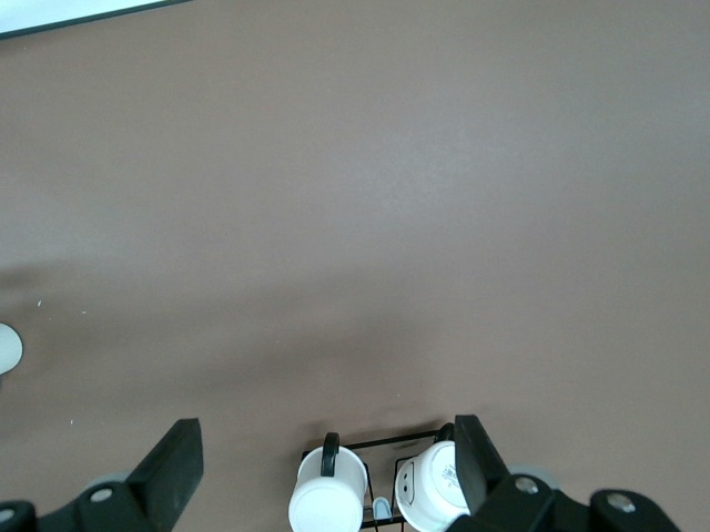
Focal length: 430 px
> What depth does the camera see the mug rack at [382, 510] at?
The mug rack at [382, 510] lies at roughly 512 mm from the camera.
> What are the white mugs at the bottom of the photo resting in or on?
A black wire rack
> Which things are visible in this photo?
White mugs, a black wire rack, black gripper fingers, a round white object at the left edge and a plain greyish-brown surface are visible.
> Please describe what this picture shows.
The picture shows a mostly bare greyish-brown surface, with white mugs on a black wire rack at the bottom between two black gripper fingers, and part of a round white object at the left edge.
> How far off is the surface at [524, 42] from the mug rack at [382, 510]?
The mug rack at [382, 510] and the surface at [524, 42] are 629 mm apart.
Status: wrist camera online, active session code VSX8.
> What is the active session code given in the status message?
VSX8
